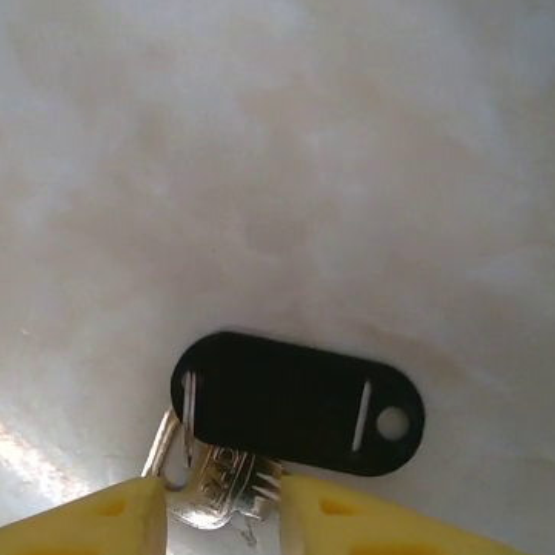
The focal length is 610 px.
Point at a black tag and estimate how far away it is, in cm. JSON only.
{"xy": [275, 400], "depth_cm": 11.6}
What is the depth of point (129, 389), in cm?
12.0
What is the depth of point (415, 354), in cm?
11.6
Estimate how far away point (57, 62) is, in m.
0.119
